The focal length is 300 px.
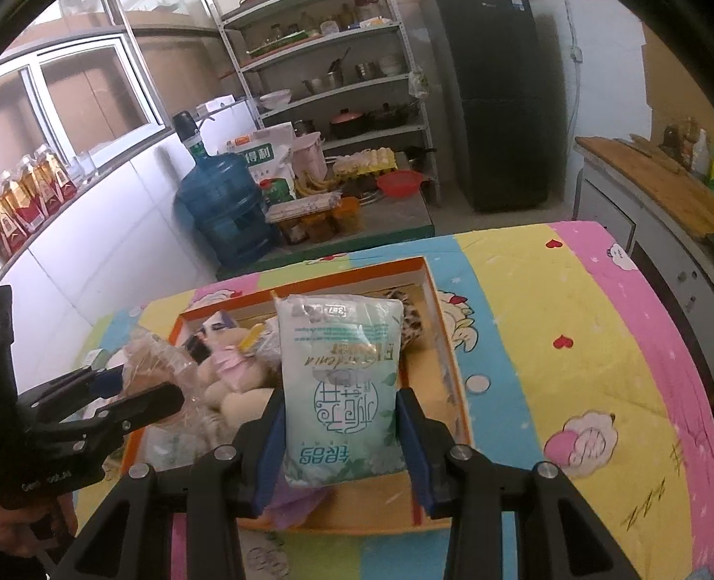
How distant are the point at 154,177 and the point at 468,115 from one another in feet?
5.090

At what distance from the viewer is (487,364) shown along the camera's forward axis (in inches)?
8.56

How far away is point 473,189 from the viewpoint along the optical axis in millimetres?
1716

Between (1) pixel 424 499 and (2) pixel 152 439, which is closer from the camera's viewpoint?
(1) pixel 424 499

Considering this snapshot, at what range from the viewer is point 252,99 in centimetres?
148.9

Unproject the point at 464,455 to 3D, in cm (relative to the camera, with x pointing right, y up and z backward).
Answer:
(3.2, -4.7, -7.3)

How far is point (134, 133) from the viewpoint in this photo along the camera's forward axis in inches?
30.02

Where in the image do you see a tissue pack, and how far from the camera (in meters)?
[342,390], 0.106 meters

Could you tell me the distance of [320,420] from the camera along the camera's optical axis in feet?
0.336

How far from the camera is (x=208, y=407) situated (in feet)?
0.691

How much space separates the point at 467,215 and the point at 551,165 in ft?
2.362

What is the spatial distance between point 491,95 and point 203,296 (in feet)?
5.687

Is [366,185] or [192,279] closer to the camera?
[192,279]

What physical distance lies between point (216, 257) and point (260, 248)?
0.701 ft

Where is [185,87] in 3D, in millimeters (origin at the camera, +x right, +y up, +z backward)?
(-890, 1120, -1139)

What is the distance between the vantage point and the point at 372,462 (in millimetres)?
103

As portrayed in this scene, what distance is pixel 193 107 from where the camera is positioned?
1214 millimetres

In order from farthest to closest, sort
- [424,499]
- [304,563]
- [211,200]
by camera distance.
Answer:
[211,200] > [304,563] > [424,499]
